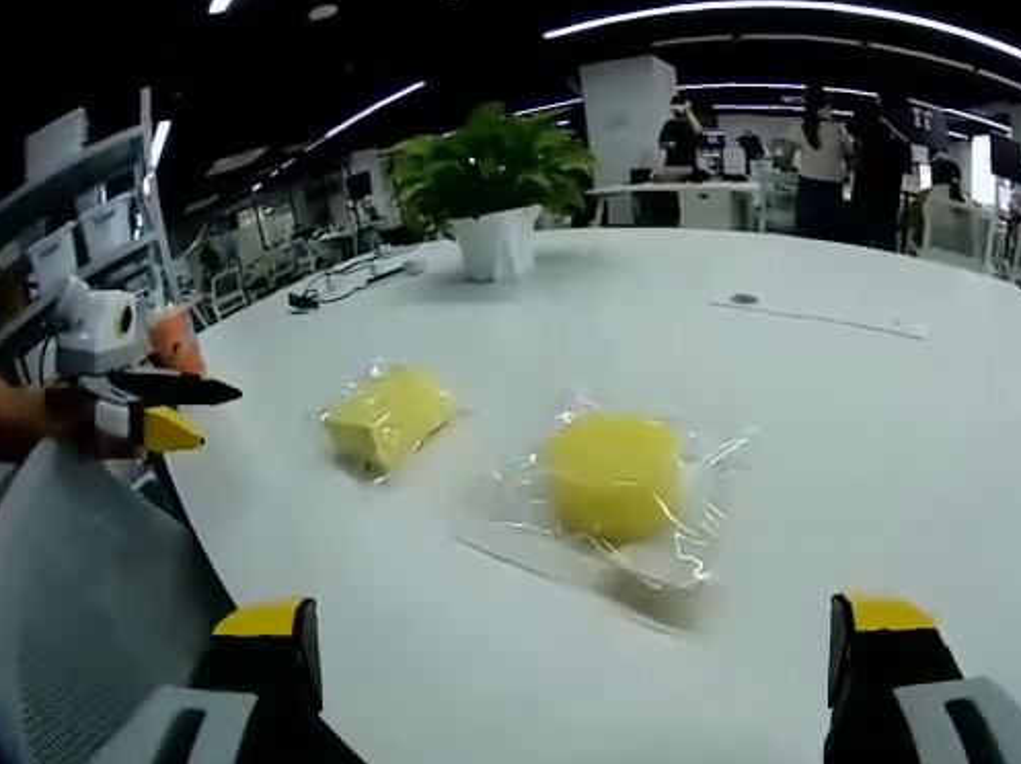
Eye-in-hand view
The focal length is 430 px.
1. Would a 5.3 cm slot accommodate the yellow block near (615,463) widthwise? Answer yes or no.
no
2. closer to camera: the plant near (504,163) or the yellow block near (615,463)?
the yellow block
